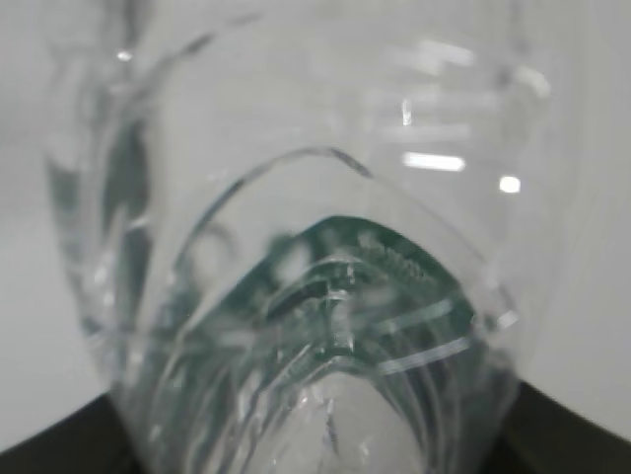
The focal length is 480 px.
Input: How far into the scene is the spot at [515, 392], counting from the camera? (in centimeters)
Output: 8.1 cm.
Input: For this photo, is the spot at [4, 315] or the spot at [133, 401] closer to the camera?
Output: The spot at [133, 401].
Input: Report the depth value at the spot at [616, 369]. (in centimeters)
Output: 41.0 cm.
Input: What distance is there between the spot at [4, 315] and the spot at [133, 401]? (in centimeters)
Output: 27.4 cm.
